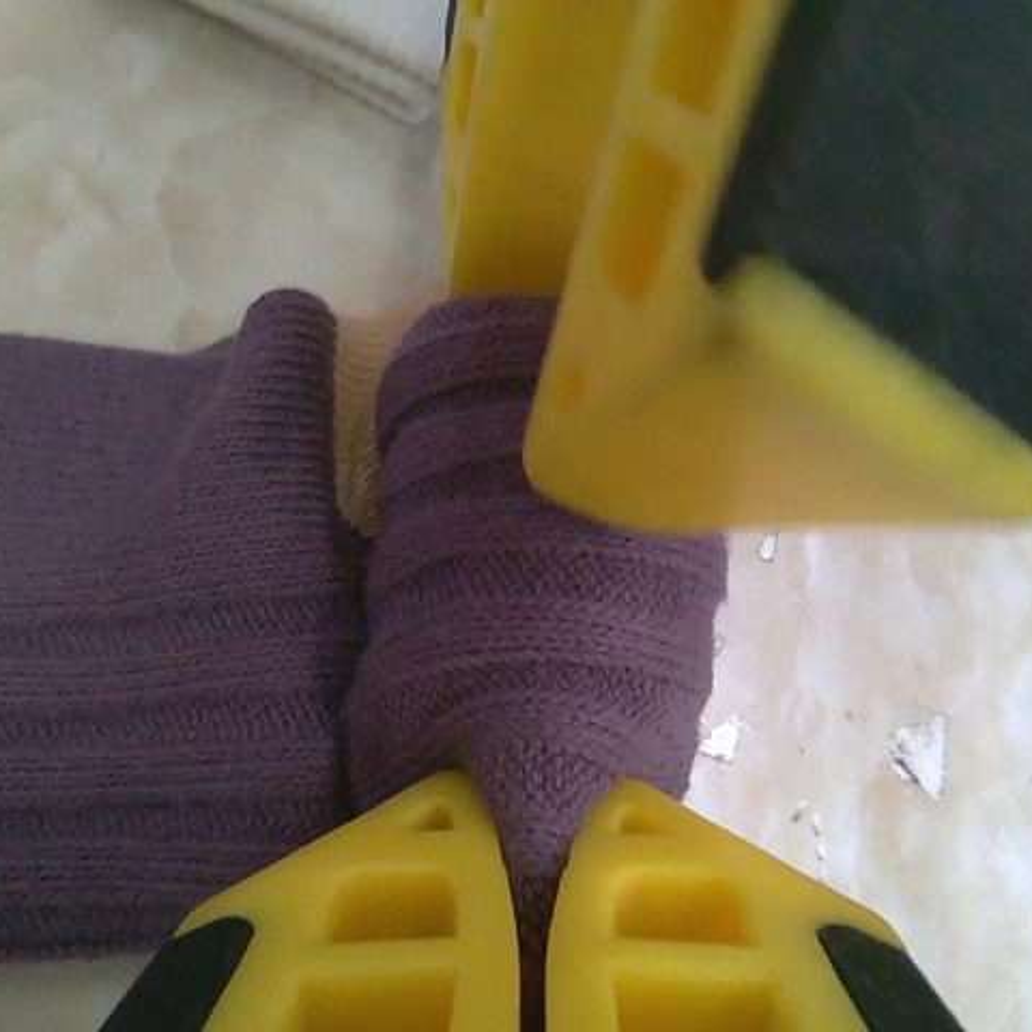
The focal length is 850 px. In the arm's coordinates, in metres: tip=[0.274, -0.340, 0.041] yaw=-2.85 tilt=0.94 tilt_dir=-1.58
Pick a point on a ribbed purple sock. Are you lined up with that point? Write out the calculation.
Ribbed purple sock: pixel (536, 661)
Where the gripper would land if lowered straight down: (457, 845)
Offset right in the image ~ -0.005 m (measured parallel to the ground, though from here the point appears right of the landing spot)
Offset up in the image ~ 0.015 m
Image right, in the arm's axes = (cos(yaw), sin(yaw)) = (cos(-2.85), sin(-2.85)) = (-0.958, -0.287)
Image up, in the arm's axes = (-sin(yaw), cos(yaw)) = (0.287, -0.958)
Move = offset right * image right + offset up * image up = -0.005 * (-0.958, -0.287) + 0.015 * (0.287, -0.958) = (0.009, -0.013) m
Goal = tip + move = (0.274, -0.340) + (0.009, -0.013) = (0.283, -0.353) m
Length of the move = sqrt(0.009**2 + (-0.013)**2) = 0.016 m
Lined up (within 0.02 m)? 0.016 < 0.02, so yes
